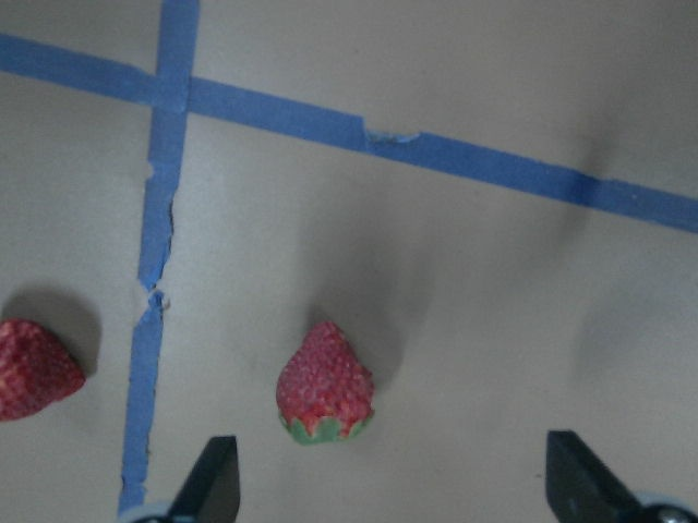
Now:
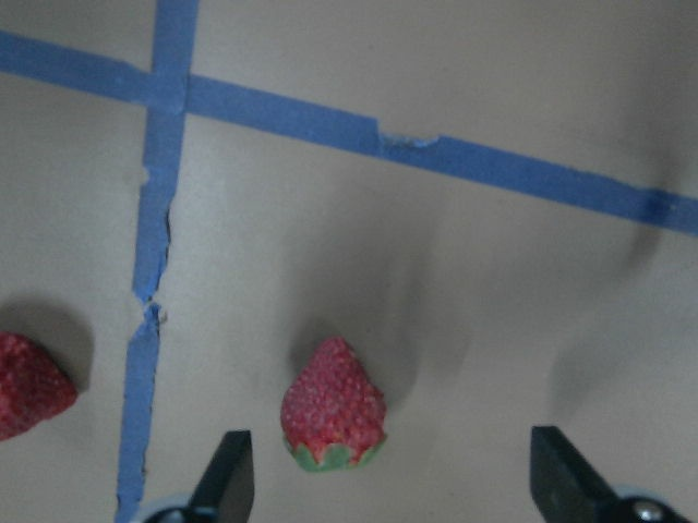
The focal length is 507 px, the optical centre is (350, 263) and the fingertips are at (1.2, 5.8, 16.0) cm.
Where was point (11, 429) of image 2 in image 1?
[25, 408]
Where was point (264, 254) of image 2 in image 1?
[260, 243]
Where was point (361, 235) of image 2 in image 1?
[349, 225]
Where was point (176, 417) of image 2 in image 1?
[178, 399]
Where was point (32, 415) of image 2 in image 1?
[44, 396]
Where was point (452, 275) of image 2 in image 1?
[434, 262]
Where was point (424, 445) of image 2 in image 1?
[410, 421]
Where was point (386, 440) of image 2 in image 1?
[374, 414]
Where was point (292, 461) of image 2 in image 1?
[287, 434]
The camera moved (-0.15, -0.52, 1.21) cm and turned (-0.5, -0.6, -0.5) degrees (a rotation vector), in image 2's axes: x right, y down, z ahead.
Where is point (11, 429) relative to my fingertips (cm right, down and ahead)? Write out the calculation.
Same point in image 1: (25, 408)
Lens distortion: small
Corrected for the turn = (25, 408) rotated by (0.5, 0.6, 0.5) degrees = (32, 399)
Parallax in y = 399 - 429 = -30 px
Pixels from centre = 399 - 263 = 136 px
Depth = (focal length · move down - pixels from centre · move ahead) / parallax = (507 · (-0.52) - 136 · 1.21) / (-30) = (-263.64 - 164.56) / (-30) = -428.2 / (-30) = 14.3 cm
Right of the camera = (x - centre x) · depth / focal length = (11 - 350) · 14.3 / 507 = -9.6 cm
Down from the camera = (y - centre y) · depth / focal length = (429 - 263) · 14.3 / 507 = 4.7 cm
From the fingertips = (right, down, depth) - fingertips = (-9.6, 4.7, 14.3) - (1.2, 5.8, 16.0) = (-10.8, -1.1, -1.7) cm
Would closing now pinch that exact spot? no
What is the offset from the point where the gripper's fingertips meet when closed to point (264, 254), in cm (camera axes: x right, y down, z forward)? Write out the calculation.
Same point in image 1: (260, 243)
Lens distortion: small
Corrected for the turn = (260, 243) rotated by (0.5, 0.6, 0.5) degrees = (266, 238)
Parallax in y = 238 - 254 = -16 px
Pixels from centre = 238 - 263 = -25 px
Depth = (focal length · move down - pixels from centre · move ahead) / parallax = (507 · (-0.52) - (-25) · 1.21) / (-16) = (-263.64 - (-30.25)) / (-16) = -233.39 / (-16) = 14.6 cm
Right of the camera = (x - centre x) · depth / focal length = (264 - 350) · 14.6 / 507 = -2.5 cm
Down from the camera = (y - centre y) · depth / focal length = (254 - 263) · 14.6 / 507 = -0.3 cm
From the fingertips = (right, down, depth) - fingertips = (-2.5, -0.3, 14.6) - (1.2, 5.8, 16.0) = (-3.7, -6.1, -1.4) cm
Would closing now pinch that exact spot? no
